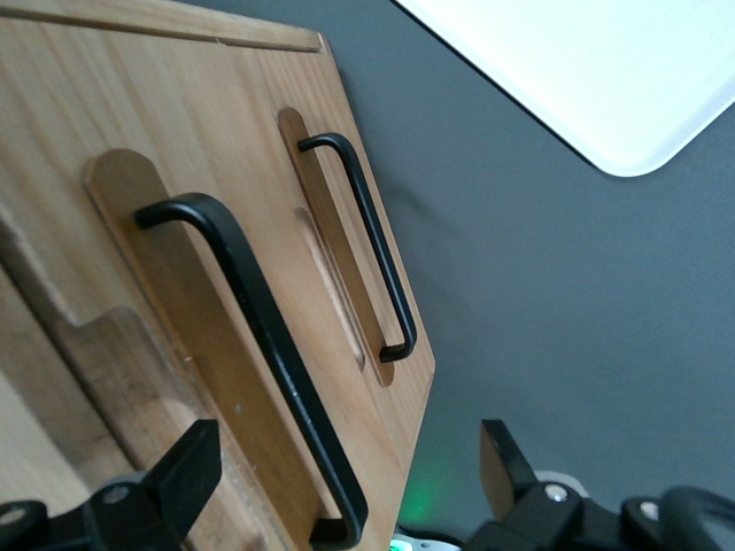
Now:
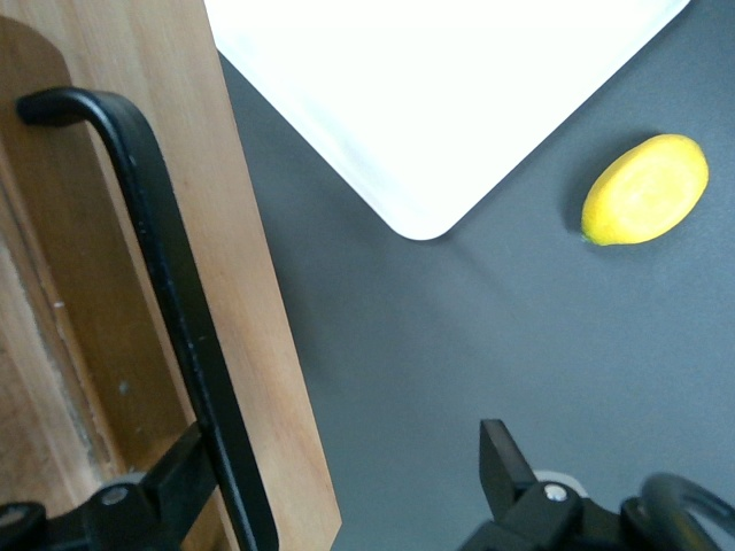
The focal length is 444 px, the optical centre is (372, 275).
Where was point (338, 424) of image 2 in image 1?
[520, 374]
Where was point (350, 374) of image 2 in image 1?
[536, 324]
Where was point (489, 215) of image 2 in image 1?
[712, 138]
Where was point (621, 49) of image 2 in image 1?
out of view
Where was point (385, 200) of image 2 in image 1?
[587, 138]
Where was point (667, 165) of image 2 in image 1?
out of view
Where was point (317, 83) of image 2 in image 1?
[508, 17]
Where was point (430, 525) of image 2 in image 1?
[618, 461]
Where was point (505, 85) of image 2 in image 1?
out of view
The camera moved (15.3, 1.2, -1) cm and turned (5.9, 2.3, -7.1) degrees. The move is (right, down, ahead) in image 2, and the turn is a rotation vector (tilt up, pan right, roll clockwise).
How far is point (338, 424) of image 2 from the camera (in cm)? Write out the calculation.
Match in image 1: (520, 374)
Lens distortion: small
With the camera's turn undone = (520, 374) rotated by (-5.9, -2.3, 7.1) degrees = (488, 439)
Shift in x = 488 - 338 = 150 px
Pixels from centre = 488 - 372 = 116 px
Depth = (focal length · move right - pixels from centre · move ahead) / shift = (444 · 15.3 - 116 · (-1)) / 150 = (6793.2 - (-116)) / 150 = 6909.2 / 150 = 46.1 cm
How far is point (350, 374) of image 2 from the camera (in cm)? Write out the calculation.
Match in image 1: (536, 324)
Lens distortion: small
With the camera's turn undone = (536, 324) rotated by (-5.9, -2.3, 7.1) degrees = (509, 389)
Shift in x = 509 - 350 = 159 px
Pixels from centre = 509 - 372 = 137 px
Depth = (focal length · move right - pixels from centre · move ahead) / shift = (444 · 15.3 - 137 · (-1)) / 159 = (6793.2 - (-137)) / 159 = 6930.2 / 159 = 43.6 cm
